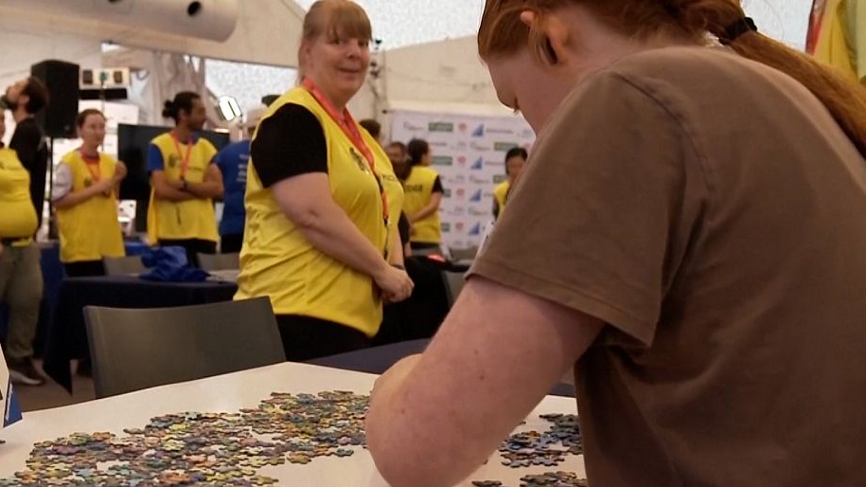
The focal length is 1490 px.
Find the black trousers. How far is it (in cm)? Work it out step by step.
Pixel: (316, 338)
Edges: (281, 334), (371, 341)
Size in pixels = sqrt((371 - 281)^2 + (341 - 334)^2) = 90 px
True size ≈ 28.1 cm
Distance from the camera = focal length * true size / size in pixels = 1490 * 28.1 / 90 = 465.2 cm
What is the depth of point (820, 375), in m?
2.890
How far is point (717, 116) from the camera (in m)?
2.892
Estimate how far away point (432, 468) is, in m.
3.011
